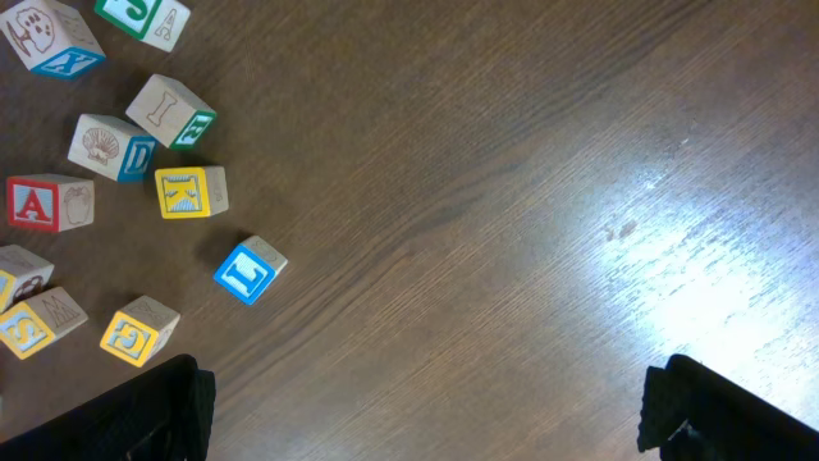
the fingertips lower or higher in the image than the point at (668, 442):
higher
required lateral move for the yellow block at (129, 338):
left
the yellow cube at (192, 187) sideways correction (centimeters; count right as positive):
-13
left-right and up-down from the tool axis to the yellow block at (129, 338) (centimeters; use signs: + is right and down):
(-18, 11)
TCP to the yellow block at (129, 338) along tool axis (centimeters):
14
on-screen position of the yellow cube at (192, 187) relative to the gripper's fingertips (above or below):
above
